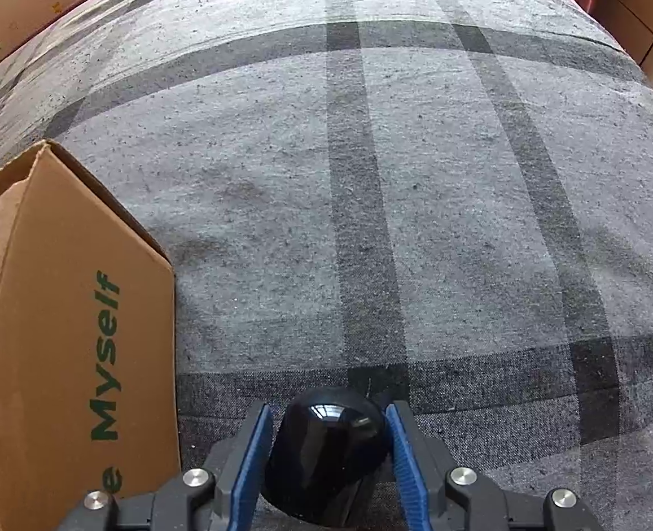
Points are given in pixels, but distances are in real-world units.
- distance from the spot at <457, 67> to the spot at <285, 483>: 28.9 centimetres
- depth of the spot at <367, 64>: 23.8 centimetres
- depth to the spot at <285, 483>: 8.7 centimetres
- the spot at <516, 358> z-depth: 14.4 centimetres
